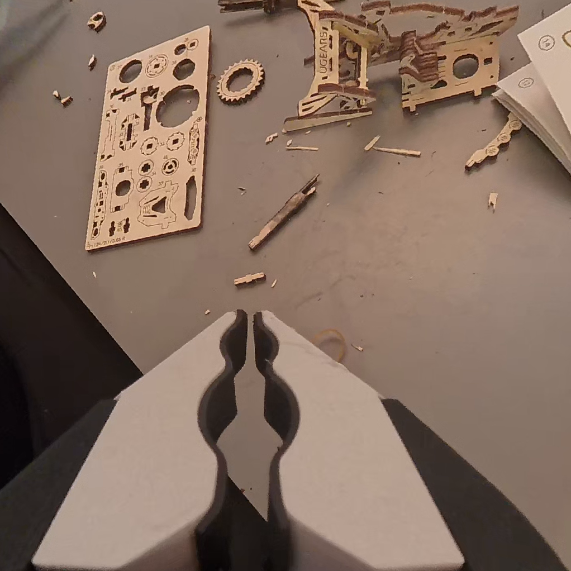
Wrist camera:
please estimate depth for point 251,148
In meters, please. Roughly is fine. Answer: 0.31 m
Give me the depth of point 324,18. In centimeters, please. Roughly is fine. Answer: 24 cm
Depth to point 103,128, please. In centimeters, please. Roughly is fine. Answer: 36 cm
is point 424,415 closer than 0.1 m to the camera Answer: no
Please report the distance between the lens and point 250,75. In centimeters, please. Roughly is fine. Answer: 34 cm
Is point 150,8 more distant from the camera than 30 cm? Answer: yes
